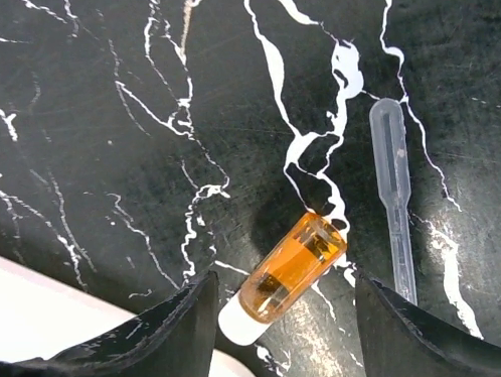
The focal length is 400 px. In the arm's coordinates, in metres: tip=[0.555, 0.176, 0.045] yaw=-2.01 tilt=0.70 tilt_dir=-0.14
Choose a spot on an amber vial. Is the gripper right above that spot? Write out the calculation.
Amber vial: at (287, 273)
Spot straight below the gripper: (296, 273)
Offset right in the image ≈ -0.004 m
Offset up in the image ≈ -0.001 m
Image right, in the arm's axes = (cos(yaw), sin(yaw)) = (cos(-2.01), sin(-2.01)) = (-0.425, -0.905)
Image up, in the arm's axes = (-sin(yaw), cos(yaw)) = (0.905, -0.425)
Move = offset right * image right + offset up * image up = -0.004 * (-0.425, -0.905) + (-0.001) * (0.905, -0.425) = (0.001, 0.004) m
Goal = tip + move = (0.555, 0.176) + (0.001, 0.004) = (0.556, 0.180) m
Length of the move = sqrt(0.001^2 + 0.004^2) = 0.004 m
Lined up (within 0.02 m)? 0.004 < 0.02, so yes
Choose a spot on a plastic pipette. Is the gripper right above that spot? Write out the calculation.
Plastic pipette: at (394, 190)
Spot straight below the gripper: (296, 273)
Offset right in the image ≈ 0.037 m
Offset up in the image ≈ 0.033 m
Image right, in the arm's axes = (cos(yaw), sin(yaw)) = (cos(-2.01), sin(-2.01)) = (-0.425, -0.905)
Image up, in the arm's axes = (-sin(yaw), cos(yaw)) = (0.905, -0.425)
Move = offset right * image right + offset up * image up = 0.037 * (-0.425, -0.905) + 0.033 * (0.905, -0.425) = (0.014, -0.048) m
Goal = tip + move = (0.555, 0.176) + (0.014, -0.048) = (0.569, 0.128) m
Length of the move = sqrt(0.014^2 + (-0.048)^2) = 0.050 m
Lined up (within 0.02 m)? 0.050 >= 0.02, so no
